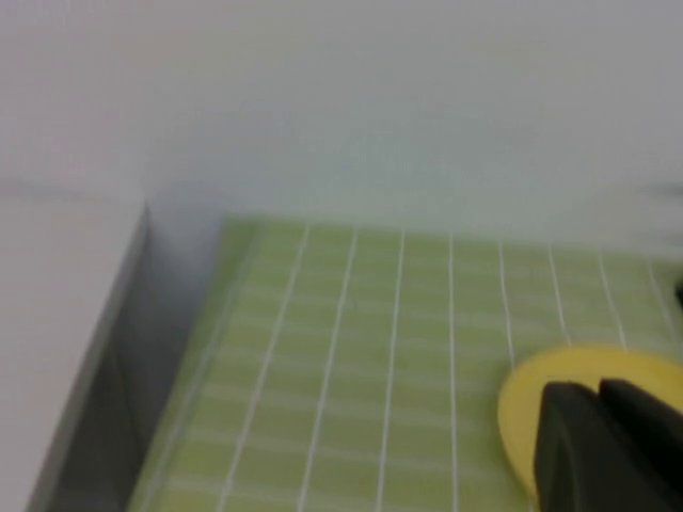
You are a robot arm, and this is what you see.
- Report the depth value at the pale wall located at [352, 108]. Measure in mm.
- 538 mm
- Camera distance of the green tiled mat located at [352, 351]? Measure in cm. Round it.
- 49 cm
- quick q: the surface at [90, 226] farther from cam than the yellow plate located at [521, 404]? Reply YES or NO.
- YES
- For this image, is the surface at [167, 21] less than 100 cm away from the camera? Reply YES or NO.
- YES
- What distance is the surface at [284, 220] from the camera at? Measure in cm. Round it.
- 61 cm
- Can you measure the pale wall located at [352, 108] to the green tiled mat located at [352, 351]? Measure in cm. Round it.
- 20 cm
